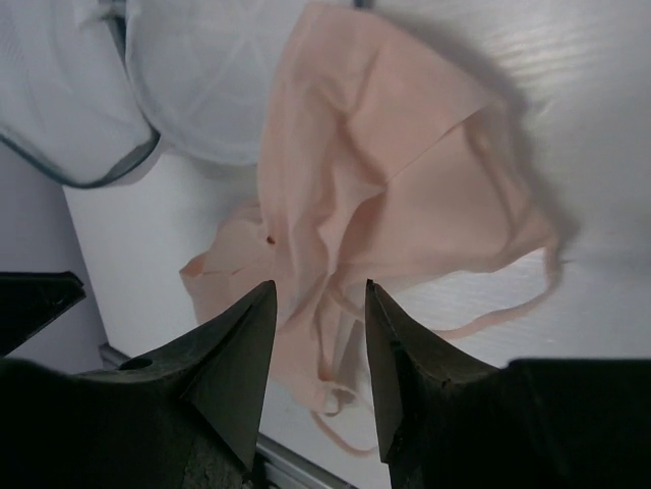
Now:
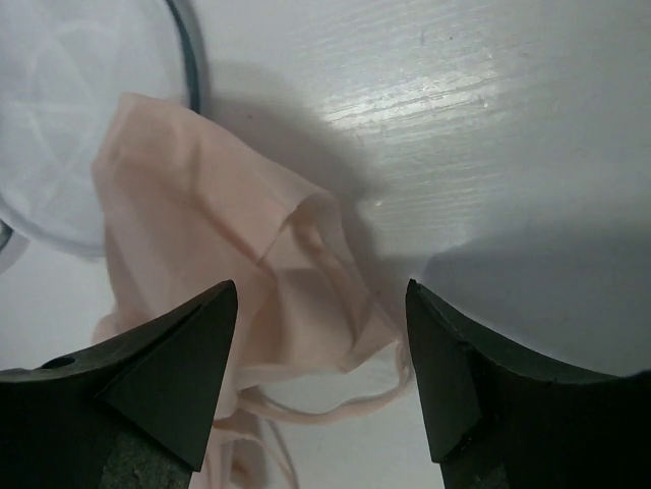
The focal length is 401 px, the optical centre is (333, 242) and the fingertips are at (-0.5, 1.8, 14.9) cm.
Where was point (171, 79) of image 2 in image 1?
out of view
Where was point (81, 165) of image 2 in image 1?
[227, 79]
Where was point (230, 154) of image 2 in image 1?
[412, 57]
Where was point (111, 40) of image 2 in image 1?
out of view
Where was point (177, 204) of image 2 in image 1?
[341, 108]
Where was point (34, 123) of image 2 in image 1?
[186, 39]
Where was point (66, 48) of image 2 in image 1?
out of view
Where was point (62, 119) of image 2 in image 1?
[214, 35]
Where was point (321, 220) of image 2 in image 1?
[492, 127]
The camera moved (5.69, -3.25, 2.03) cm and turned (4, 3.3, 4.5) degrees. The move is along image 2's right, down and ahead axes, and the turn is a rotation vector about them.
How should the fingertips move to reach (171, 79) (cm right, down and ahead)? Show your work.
Match in image 1: out of view, so can't triangulate
Depth: about 18.6 cm
Right of the camera = (x - centre x) * depth / focal length = (171 - 333) * 18.6 / 401 = -7.5 cm
Down from the camera = (y - centre y) * depth / focal length = (79 - 242) * 18.6 / 401 = -7.6 cm
Offset = (right, down, depth) - fingertips = (-7.5, -7.6, 18.6) - (-0.5, 1.8, 14.9) = (-7.0, -9.4, 3.7) cm
If I closed now, would that point be between the fingertips? no
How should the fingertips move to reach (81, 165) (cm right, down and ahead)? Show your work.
Match in image 1: (227, 79)
Lens distortion: small
With the camera's turn undone = (227, 79) rotated by (-4, -3.3, -4.5) degrees = (193, 118)
Disparity in x = 193 - 81 = 112 px
Pixels from centre = 193 - 333 = -140 px
Depth = (focal length * move right - pixels from centre * move ahead) / disparity = (401 * 5.69 - (-140) * 2.03) / 112 = (2281.69 - (-284.2)) / 112 = 2565.89 / 112 = 22.9 cm
Right of the camera: about -14.6 cm
Down from the camera: about -4.4 cm
Offset = (right, down, depth) - fingertips = (-14.6, -4.4, 22.9) - (-0.5, 1.8, 14.9) = (-14.1, -6.2, 8.0) cm
If I closed now, would that point be between the fingertips? no
